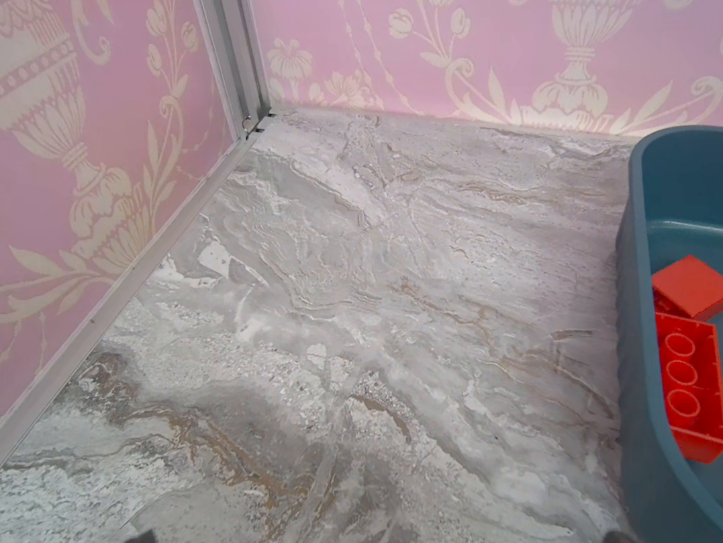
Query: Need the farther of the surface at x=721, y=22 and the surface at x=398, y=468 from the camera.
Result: surface at x=721, y=22
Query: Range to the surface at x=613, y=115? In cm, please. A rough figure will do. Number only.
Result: 41
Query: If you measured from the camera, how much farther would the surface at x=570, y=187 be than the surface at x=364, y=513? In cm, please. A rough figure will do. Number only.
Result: 15
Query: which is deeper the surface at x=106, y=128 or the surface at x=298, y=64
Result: surface at x=298, y=64
